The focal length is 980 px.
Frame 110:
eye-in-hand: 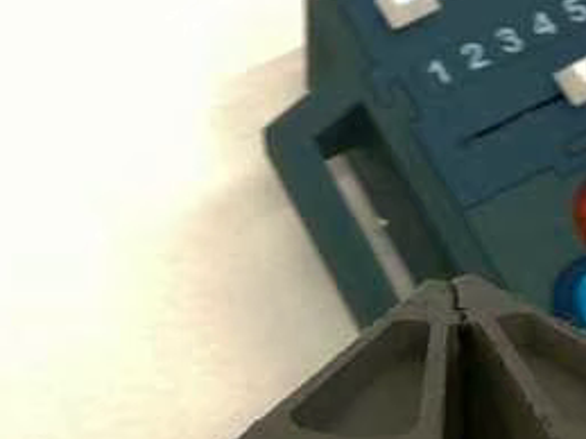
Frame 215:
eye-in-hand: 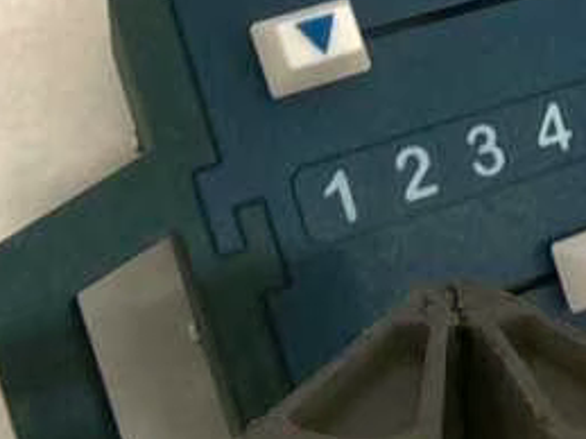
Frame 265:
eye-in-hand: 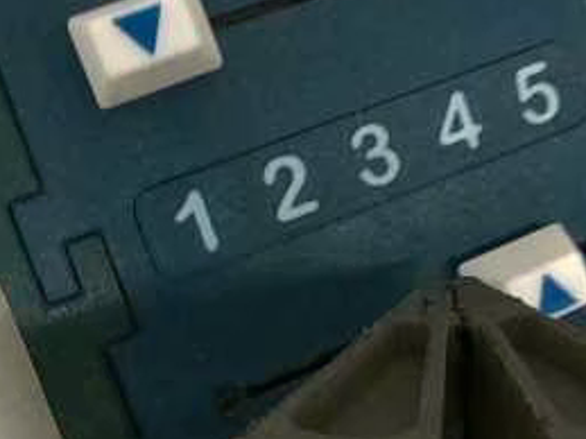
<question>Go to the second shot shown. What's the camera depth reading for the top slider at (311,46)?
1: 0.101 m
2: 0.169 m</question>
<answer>2</answer>
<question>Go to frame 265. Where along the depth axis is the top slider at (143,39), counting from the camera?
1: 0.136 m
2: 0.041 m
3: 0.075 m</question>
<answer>1</answer>
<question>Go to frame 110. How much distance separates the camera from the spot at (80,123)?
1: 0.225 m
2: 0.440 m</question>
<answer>2</answer>
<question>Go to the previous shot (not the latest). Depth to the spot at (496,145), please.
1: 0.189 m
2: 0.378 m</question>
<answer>1</answer>
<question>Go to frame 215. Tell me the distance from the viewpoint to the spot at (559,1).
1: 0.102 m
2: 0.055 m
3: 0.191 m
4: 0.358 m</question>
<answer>3</answer>
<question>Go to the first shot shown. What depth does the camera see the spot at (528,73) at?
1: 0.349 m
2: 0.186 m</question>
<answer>1</answer>
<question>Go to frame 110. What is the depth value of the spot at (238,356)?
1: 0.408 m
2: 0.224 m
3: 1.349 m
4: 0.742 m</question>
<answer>1</answer>
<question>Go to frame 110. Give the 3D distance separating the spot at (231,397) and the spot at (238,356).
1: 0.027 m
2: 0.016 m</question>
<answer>2</answer>
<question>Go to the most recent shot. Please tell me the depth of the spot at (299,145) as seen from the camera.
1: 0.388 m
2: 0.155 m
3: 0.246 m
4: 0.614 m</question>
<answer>2</answer>
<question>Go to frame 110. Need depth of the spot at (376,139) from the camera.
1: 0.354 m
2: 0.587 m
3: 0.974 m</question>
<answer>1</answer>
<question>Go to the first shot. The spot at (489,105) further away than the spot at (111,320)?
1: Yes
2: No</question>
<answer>2</answer>
